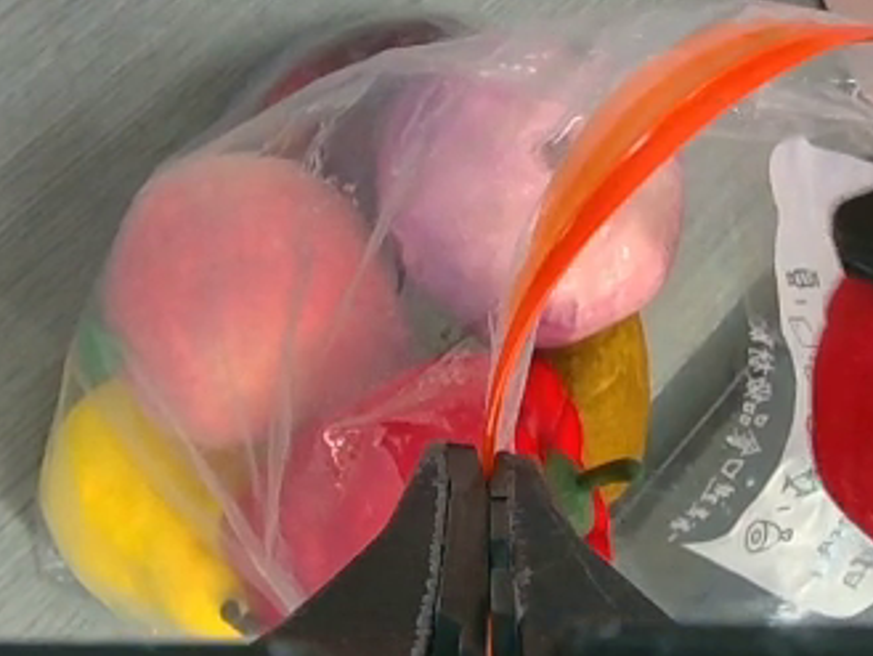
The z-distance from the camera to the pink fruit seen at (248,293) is 23.3 centimetres.
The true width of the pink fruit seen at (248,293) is 6.1 centimetres.
